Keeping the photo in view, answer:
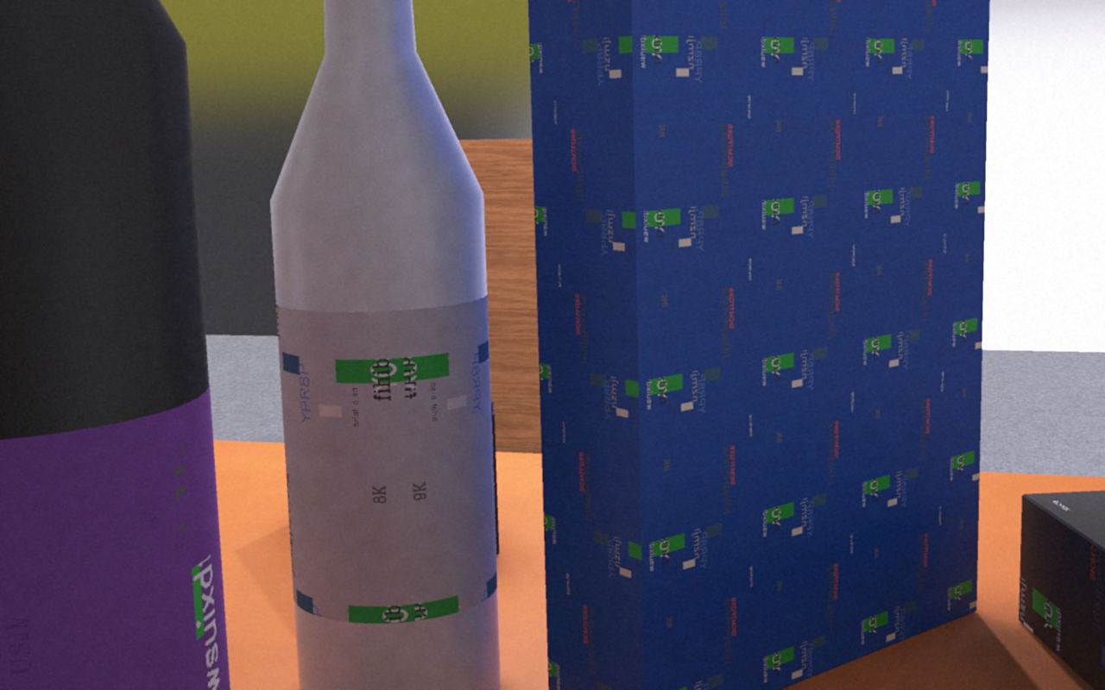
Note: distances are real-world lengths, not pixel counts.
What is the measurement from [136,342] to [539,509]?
0.50m

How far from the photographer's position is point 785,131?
0.50m

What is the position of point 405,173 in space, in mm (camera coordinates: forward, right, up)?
(483, -49, 58)

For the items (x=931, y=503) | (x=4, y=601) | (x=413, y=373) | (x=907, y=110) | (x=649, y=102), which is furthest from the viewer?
(x=931, y=503)

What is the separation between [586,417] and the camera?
494 millimetres

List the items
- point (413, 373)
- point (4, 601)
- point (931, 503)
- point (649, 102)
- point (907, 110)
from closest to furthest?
1. point (4, 601)
2. point (649, 102)
3. point (413, 373)
4. point (907, 110)
5. point (931, 503)

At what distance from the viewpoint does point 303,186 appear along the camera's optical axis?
0.49 meters

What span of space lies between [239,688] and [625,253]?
23.1cm

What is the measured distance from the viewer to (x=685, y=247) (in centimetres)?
47.7

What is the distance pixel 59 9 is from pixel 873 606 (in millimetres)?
397

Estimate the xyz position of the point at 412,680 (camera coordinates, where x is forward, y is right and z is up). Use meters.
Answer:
(0.506, -0.049, -0.118)

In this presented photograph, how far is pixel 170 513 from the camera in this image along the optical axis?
30.7 cm

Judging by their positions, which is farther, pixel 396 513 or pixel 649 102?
pixel 396 513

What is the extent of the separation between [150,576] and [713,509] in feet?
0.79

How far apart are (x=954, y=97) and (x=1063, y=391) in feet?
12.23

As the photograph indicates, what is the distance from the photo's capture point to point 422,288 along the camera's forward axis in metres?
0.49

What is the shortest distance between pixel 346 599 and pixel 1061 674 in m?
0.27

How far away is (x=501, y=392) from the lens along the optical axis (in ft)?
7.64

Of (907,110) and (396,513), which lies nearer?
(396,513)

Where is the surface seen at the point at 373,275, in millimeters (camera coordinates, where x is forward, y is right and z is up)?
(482, -60, 23)

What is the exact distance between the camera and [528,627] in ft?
1.99

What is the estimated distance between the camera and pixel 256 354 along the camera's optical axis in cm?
504.7
